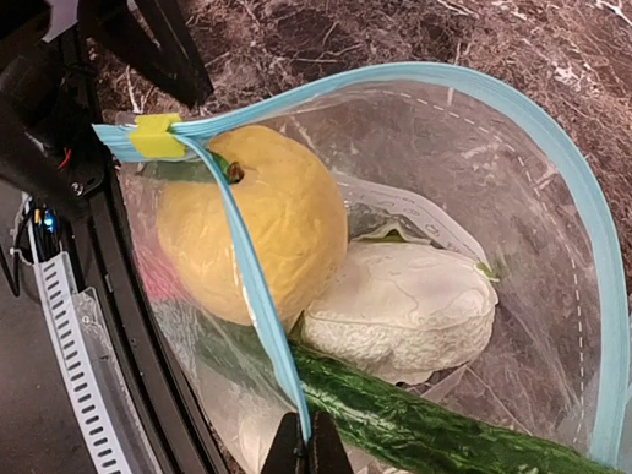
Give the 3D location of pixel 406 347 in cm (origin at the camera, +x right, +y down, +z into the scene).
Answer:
(3.7, 4.6, 16.7)

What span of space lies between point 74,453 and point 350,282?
337 millimetres

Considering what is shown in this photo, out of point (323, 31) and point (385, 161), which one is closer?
point (385, 161)

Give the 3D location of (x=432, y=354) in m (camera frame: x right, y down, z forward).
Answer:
(0.049, 0.049, 0.167)

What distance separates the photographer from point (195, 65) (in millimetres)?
128

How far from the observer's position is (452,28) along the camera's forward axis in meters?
0.39

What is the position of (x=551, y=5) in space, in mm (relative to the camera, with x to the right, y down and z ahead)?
(280, -268, 388)

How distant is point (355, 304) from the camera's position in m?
0.17

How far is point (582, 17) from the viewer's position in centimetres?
37.7

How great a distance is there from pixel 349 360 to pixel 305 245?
0.06 metres

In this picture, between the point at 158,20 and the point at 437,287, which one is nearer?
the point at 158,20

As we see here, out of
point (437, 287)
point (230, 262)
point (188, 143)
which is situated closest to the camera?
point (188, 143)

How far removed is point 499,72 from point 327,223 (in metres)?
0.33

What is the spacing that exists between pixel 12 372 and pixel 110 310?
0.15 meters

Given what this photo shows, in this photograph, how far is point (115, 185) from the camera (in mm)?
393

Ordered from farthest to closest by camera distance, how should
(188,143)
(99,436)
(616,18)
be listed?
(616,18)
(99,436)
(188,143)

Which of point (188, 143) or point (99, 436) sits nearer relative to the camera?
point (188, 143)

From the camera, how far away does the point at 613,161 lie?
0.33 meters

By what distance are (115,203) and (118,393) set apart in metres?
0.18

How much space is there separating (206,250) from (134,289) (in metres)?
0.26

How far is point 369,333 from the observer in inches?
6.62

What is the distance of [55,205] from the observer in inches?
4.05

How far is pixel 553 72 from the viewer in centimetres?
36.2
